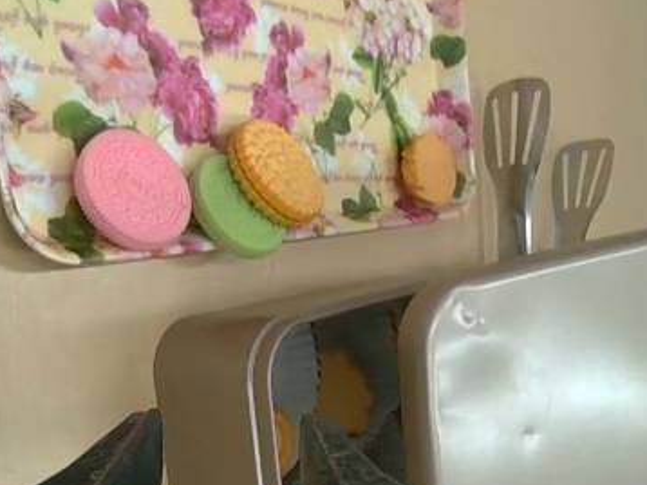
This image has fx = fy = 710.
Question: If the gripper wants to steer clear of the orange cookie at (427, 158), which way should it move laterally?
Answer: Left.

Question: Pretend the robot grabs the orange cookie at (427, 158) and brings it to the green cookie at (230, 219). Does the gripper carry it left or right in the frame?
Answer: Left.

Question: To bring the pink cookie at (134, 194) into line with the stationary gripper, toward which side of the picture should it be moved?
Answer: Right.

